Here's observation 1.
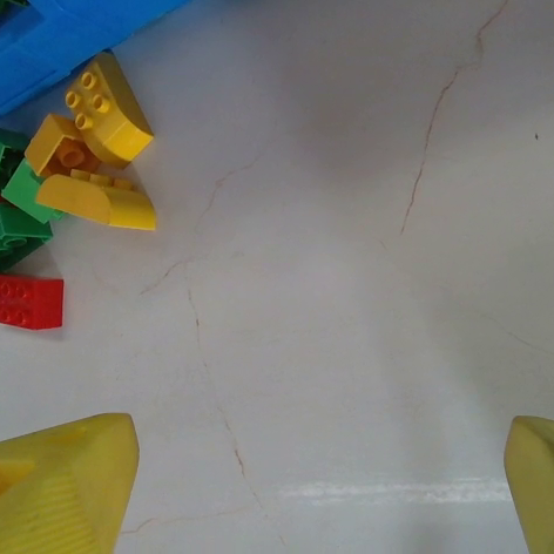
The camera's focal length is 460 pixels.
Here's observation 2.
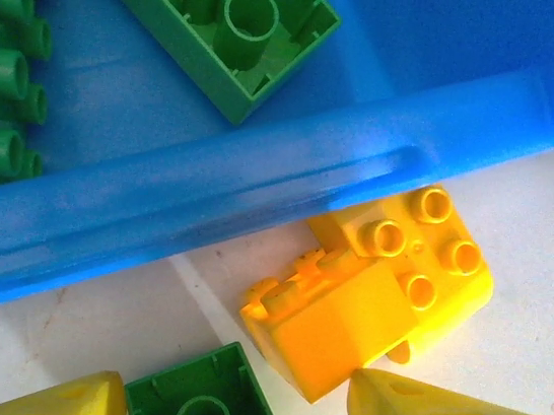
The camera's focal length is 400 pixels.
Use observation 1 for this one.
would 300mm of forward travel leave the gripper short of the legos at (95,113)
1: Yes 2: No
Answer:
2
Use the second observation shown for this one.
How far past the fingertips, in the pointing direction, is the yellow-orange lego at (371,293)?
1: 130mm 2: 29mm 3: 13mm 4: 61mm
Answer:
3
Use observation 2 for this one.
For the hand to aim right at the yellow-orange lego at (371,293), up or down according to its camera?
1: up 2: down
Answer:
1
